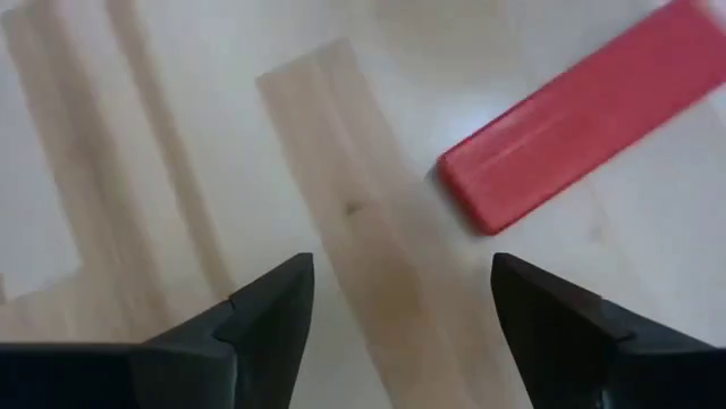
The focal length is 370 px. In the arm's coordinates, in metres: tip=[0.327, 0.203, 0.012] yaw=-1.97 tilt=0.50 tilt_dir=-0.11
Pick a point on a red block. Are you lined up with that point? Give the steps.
Red block: pixel (649, 74)
Where the gripper would land: (410, 267)
Error right in the picture ~ 0.075 m
Error up in the picture ~ 0.060 m
Picture right, in the arm's axes = (cos(yaw), sin(yaw)) = (cos(-1.97), sin(-1.97)) = (-0.389, -0.921)
Picture up, in the arm's axes = (-sin(yaw), cos(yaw)) = (0.921, -0.389)
Move = error right * picture right + error up * picture up = 0.075 * (-0.389, -0.921) + 0.060 * (0.921, -0.389) = (0.026, -0.092) m
Goal = tip + move = (0.327, 0.203) + (0.026, -0.092) = (0.353, 0.111) m
Length of the move = sqrt(0.026**2 + (-0.092)**2) = 0.096 m
Lined up (within 0.02 m)? 0.096 >= 0.02, so no
